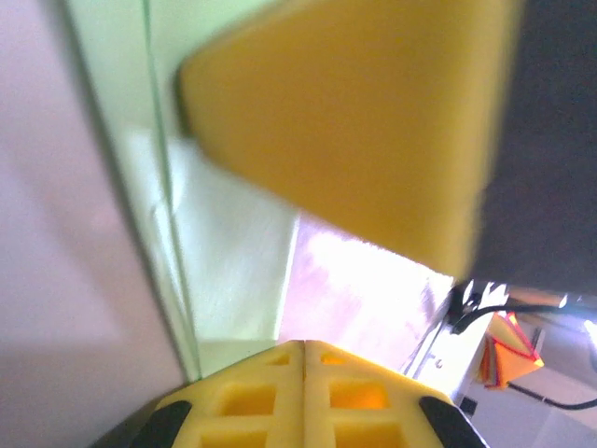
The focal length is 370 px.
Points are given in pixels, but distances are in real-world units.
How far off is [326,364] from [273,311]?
19mm

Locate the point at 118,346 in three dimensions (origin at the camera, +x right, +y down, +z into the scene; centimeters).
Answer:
(-2.8, 1.9, 5.7)

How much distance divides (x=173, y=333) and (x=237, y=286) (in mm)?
15

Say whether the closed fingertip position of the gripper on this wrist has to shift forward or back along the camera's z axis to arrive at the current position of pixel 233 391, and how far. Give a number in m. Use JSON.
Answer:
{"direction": "back", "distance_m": 0.022}

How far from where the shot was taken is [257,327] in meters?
0.085

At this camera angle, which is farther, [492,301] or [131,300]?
[492,301]

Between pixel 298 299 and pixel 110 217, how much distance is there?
0.058 metres

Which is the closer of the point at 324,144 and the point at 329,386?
the point at 324,144

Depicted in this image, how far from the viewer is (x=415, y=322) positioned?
214 millimetres

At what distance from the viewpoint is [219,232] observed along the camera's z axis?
67 millimetres

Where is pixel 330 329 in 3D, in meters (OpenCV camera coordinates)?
(0.010, 0.035, 0.120)

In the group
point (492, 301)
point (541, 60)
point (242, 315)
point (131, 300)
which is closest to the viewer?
point (541, 60)

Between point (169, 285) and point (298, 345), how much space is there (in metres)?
0.038

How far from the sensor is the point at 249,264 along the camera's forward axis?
77mm

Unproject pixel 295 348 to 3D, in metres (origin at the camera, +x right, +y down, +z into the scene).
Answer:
(-0.001, 0.029, 0.085)

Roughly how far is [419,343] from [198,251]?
21.3 cm

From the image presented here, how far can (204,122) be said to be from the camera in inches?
1.93

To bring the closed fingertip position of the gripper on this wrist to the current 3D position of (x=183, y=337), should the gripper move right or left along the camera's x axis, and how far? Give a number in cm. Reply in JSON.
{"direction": "left", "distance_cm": 2.3}

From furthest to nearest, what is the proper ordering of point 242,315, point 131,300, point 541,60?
1. point 242,315
2. point 131,300
3. point 541,60

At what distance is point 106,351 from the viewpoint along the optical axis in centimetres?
5.6

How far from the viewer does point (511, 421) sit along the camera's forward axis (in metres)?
1.930

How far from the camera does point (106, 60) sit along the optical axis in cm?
4.4

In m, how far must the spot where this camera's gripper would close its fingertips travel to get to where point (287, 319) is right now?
0.011

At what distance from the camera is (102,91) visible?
45mm

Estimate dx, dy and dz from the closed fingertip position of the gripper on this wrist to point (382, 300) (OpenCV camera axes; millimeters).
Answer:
(34, -3, 60)

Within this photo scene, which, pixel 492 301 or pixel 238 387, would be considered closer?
pixel 238 387

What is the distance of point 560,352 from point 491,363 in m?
1.800
